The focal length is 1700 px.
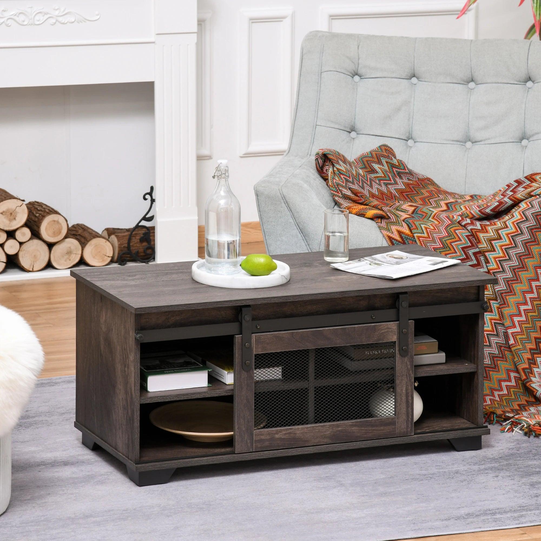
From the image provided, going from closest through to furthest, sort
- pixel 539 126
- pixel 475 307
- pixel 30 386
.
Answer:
pixel 30 386, pixel 475 307, pixel 539 126

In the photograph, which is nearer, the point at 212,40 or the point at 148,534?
the point at 148,534

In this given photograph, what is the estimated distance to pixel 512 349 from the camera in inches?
176

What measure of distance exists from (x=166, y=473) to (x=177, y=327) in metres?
0.35

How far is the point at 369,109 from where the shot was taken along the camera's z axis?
589 cm

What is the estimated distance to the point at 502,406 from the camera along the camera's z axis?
14.7 ft

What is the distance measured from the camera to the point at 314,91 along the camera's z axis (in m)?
5.88

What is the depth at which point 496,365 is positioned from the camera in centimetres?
451

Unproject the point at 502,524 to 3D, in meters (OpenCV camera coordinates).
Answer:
(0.47, 0.52, 3.46)

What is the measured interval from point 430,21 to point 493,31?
402 millimetres

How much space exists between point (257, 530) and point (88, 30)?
417 centimetres

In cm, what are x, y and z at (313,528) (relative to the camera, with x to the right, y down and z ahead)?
(9, 52, 340)

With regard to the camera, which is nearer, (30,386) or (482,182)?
(30,386)

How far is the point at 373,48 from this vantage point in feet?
19.5

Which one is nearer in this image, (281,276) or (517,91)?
(281,276)

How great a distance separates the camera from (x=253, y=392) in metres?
3.75

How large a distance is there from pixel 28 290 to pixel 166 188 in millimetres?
924

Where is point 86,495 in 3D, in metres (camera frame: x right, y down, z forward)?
(-0.39, 0.48, 3.65)

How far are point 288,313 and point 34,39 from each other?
3620 mm

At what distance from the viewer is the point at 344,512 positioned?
3537 millimetres

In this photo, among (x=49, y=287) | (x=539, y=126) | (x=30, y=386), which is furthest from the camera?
(x=49, y=287)

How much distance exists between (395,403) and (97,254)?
12.5ft

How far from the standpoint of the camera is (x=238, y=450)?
12.4 feet
